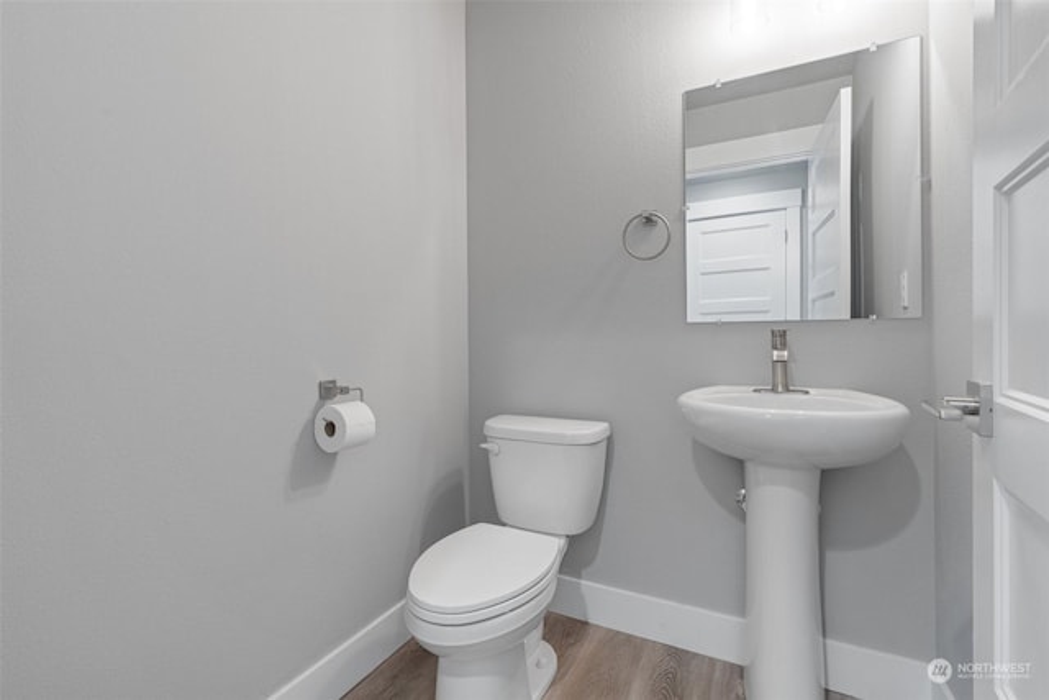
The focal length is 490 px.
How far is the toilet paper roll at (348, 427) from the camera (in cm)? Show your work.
Edge pixels: (313, 427), (376, 427)
Actual span ≈ 16.5 cm
Apparent span = 376 − 313 = 63 px
Distance from the camera = focal length × actual span / apparent span = 490 × 16.5 / 63 = 128.3 cm
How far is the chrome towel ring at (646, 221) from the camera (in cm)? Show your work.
Edge pixels: (621, 236), (672, 236)
Actual span ≈ 16.9 cm
Apparent span = 672 − 621 = 51 px
Distance from the camera = focal length × actual span / apparent span = 490 × 16.9 / 51 = 162.4 cm
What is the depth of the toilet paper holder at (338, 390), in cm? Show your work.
Edge pixels: (317, 390), (363, 389)
Actual span ≈ 12.6 cm
Apparent span = √((363 − 317)² + (390 − 389)²) = 46 px
Distance from the camera = focal length × actual span / apparent span = 490 × 12.6 / 46 = 134.2 cm
